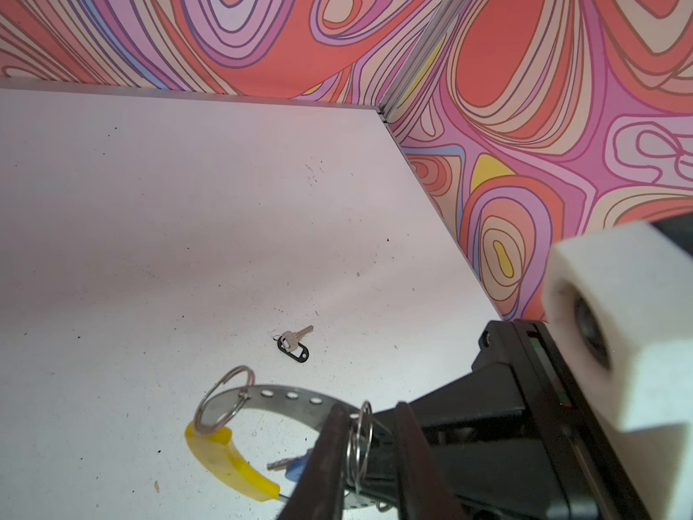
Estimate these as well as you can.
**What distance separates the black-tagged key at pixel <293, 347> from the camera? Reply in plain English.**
The z-distance from the camera to the black-tagged key at pixel <293, 347> is 42.6 cm.

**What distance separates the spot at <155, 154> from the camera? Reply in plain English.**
The z-distance from the camera to the spot at <155, 154> is 46.1 cm.

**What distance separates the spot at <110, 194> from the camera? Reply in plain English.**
The z-distance from the camera to the spot at <110, 194> is 40.9 cm.

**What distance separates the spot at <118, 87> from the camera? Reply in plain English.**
The z-distance from the camera to the spot at <118, 87> is 49.8 cm.

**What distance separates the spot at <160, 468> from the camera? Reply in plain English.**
The z-distance from the camera to the spot at <160, 468> is 31.8 cm.

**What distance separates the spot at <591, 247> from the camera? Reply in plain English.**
The z-distance from the camera to the spot at <591, 247> is 6.0 cm.

